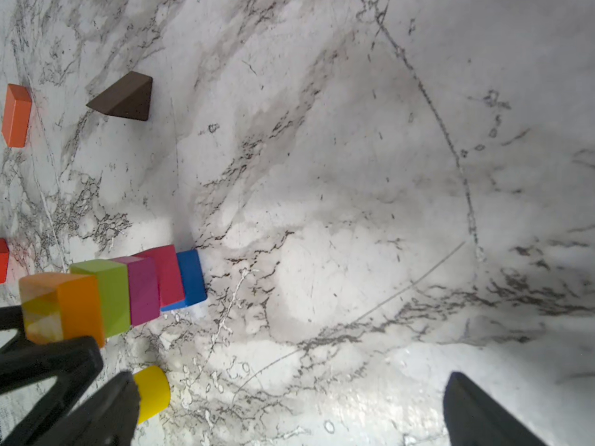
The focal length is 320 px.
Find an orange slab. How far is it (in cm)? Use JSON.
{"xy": [16, 114], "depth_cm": 34.6}
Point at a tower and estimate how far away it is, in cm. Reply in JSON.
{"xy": [147, 285], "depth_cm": 16.1}
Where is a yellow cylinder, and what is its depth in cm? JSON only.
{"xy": [151, 392], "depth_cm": 21.4}
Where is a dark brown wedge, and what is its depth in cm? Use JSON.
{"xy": [125, 98], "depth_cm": 20.1}
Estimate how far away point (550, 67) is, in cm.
9.2
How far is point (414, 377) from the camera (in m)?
0.121
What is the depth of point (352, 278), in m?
0.134
